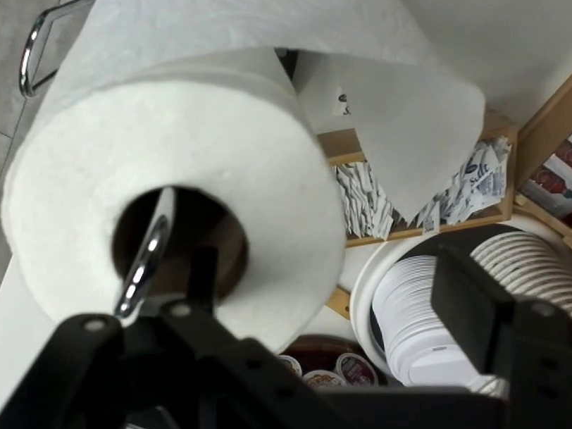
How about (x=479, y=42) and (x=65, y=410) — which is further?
(x=479, y=42)

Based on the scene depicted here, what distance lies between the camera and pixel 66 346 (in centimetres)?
10.1

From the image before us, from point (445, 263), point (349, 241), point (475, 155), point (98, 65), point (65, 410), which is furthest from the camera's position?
point (349, 241)

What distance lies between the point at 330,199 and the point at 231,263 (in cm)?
3.8

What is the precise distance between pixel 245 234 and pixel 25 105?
1291mm

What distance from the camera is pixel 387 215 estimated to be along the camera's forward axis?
0.453 m

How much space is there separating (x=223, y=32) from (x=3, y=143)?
133.8cm

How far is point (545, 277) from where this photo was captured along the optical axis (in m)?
0.464

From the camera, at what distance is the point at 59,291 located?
15.7cm

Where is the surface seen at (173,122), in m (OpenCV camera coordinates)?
(-0.030, -0.025, 0.137)

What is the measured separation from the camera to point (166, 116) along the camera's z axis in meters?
0.136

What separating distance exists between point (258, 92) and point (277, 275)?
0.058m

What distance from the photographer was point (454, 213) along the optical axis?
1.501 ft

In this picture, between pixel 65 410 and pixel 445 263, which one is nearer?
pixel 65 410

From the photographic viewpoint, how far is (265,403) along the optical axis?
0.083 meters

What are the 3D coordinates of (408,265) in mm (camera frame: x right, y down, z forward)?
(119, 51, 521)

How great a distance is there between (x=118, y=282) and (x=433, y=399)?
99 millimetres

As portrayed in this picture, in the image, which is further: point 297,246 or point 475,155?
point 475,155

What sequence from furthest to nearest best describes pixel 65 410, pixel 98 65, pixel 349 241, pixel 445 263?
pixel 349 241 > pixel 445 263 > pixel 98 65 > pixel 65 410

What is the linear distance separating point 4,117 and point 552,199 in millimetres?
1231

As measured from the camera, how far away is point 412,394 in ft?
0.322

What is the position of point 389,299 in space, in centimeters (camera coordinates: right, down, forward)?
(9.9, 8.3, 51.6)

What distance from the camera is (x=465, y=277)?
152 millimetres
